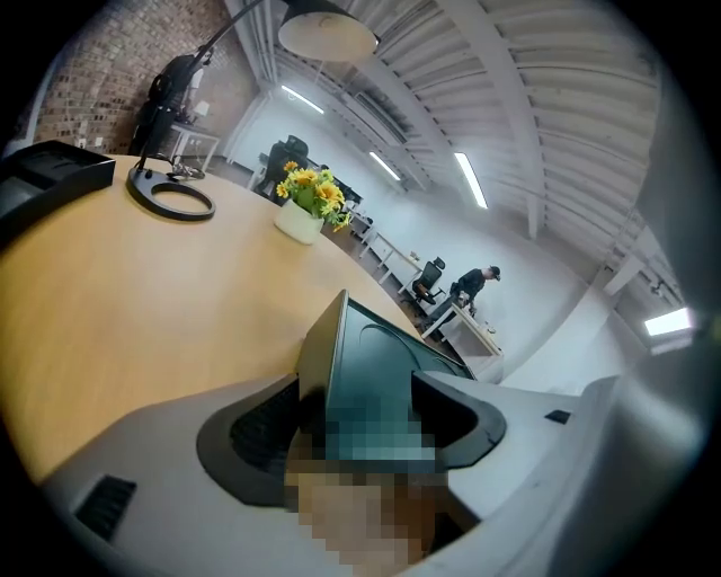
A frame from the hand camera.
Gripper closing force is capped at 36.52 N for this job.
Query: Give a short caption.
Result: Gripper holding a dark box in an office
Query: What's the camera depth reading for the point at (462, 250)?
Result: 3.25 m.
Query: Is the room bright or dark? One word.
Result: Bright
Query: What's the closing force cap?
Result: 36.52 N
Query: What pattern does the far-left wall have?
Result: It has a brick pattern in mixed brown tones.
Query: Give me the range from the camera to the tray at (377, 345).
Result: 0.13 m.
